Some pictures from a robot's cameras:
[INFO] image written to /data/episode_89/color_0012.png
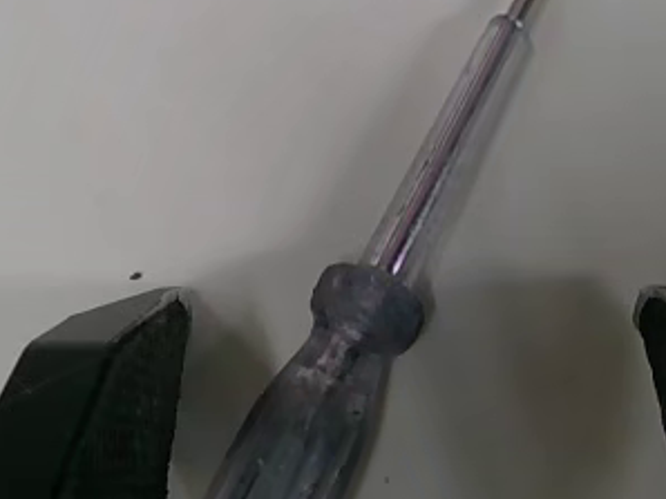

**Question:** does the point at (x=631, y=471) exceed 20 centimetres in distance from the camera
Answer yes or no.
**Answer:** No.

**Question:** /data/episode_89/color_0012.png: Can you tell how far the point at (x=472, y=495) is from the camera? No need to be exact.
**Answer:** Around 10 centimetres.

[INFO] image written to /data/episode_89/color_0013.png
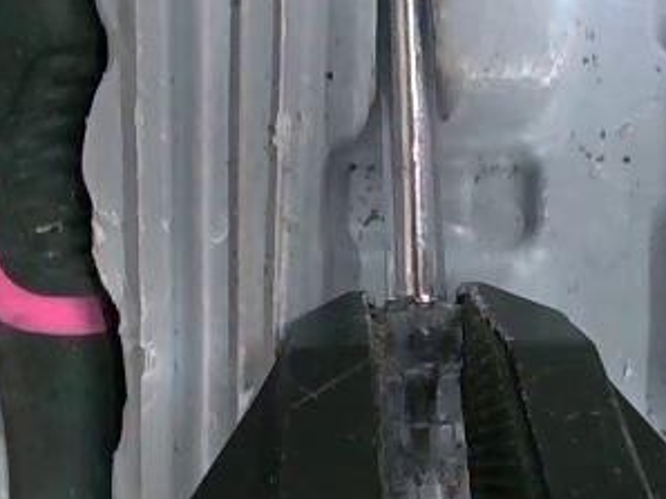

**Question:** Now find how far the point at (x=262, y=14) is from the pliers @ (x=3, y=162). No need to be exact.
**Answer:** Around 3 centimetres.

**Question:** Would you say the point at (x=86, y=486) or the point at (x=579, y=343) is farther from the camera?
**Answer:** The point at (x=86, y=486).

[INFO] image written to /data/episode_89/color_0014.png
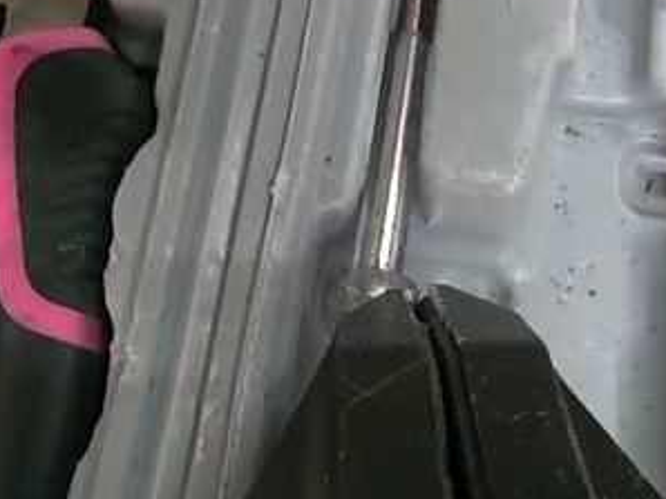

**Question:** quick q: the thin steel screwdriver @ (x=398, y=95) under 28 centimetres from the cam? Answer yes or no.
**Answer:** Yes.

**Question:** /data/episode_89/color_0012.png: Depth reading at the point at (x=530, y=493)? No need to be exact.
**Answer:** Around 10 centimetres.

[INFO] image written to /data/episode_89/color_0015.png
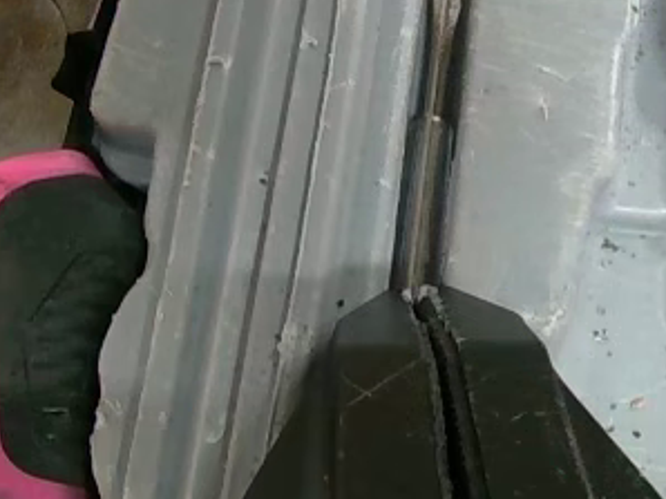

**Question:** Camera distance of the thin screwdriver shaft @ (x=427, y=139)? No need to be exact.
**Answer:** Around 11 centimetres.

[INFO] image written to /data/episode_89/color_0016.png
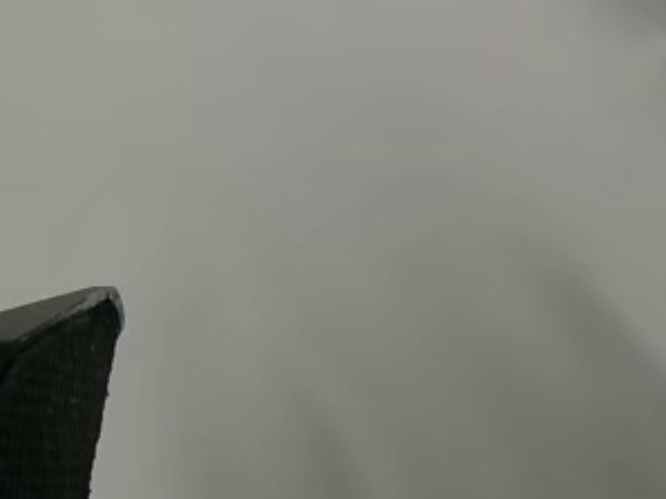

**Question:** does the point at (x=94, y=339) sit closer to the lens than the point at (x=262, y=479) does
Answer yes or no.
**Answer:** Yes.

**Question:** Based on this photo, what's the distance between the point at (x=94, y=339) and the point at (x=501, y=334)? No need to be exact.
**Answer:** Around 12 centimetres.

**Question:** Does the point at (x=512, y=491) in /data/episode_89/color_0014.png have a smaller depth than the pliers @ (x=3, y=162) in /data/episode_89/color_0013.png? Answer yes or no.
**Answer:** Yes.

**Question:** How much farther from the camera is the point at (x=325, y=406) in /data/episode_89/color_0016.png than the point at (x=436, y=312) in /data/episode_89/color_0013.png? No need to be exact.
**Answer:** 8 centimetres.

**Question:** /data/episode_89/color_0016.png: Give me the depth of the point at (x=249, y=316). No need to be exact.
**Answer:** Around 19 centimetres.

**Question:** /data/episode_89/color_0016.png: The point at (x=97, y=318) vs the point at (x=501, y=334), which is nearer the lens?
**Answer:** The point at (x=97, y=318).

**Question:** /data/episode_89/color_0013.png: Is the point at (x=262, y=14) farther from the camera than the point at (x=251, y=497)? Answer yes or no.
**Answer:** Yes.

